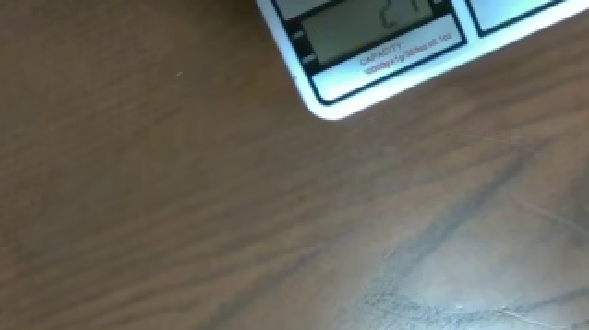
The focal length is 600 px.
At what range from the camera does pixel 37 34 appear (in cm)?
29.5

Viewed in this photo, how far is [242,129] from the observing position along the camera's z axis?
0.923ft

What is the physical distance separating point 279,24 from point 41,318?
0.580ft

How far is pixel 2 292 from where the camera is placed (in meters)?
0.30

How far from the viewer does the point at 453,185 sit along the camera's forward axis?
0.27 metres

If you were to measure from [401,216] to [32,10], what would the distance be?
0.19 meters

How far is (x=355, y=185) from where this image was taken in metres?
0.27

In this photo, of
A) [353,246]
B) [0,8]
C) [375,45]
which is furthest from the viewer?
[0,8]

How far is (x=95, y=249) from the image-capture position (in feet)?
0.96

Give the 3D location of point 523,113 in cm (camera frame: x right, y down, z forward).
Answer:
(10.3, -2.4, 26.1)

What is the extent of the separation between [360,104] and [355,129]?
18 millimetres

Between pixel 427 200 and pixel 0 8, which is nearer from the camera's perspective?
pixel 427 200

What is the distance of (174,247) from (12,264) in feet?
0.25

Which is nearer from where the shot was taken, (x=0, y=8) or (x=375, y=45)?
(x=375, y=45)

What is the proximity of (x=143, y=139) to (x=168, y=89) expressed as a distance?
25 millimetres

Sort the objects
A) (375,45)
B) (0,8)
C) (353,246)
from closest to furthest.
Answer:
(375,45) < (353,246) < (0,8)

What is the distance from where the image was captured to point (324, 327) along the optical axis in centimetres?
27.8

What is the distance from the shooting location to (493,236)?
0.26 m

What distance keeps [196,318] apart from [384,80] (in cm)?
14.0

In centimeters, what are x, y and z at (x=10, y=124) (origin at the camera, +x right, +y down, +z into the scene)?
(-12.6, -1.7, 29.8)

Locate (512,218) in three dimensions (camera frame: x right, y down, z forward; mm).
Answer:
(100, 24, 262)

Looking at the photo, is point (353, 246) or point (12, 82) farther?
point (12, 82)

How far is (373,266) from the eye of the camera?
0.27 meters
